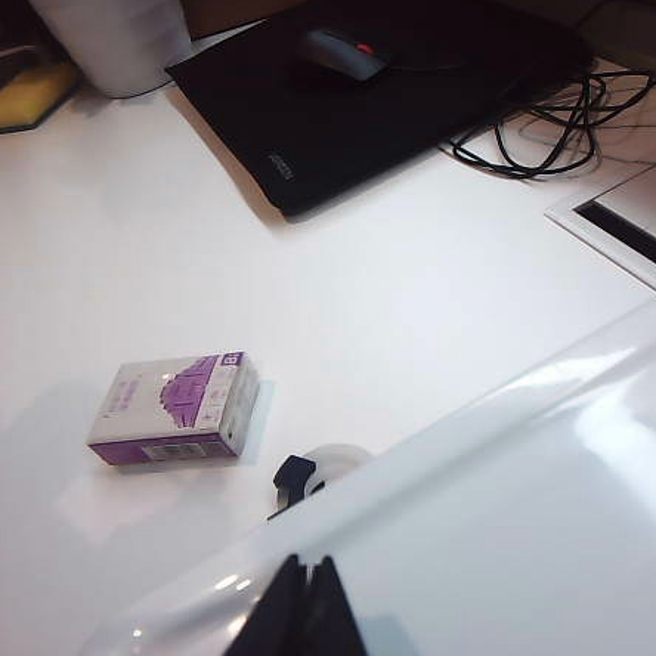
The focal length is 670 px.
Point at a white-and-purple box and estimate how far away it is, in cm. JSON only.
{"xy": [170, 410], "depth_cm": 34.8}
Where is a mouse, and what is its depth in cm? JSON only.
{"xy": [325, 48], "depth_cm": 58.7}
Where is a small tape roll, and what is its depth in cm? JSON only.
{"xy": [334, 458], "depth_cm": 32.1}
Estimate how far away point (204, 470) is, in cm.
35.0
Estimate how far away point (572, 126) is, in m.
0.488
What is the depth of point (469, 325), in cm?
37.9
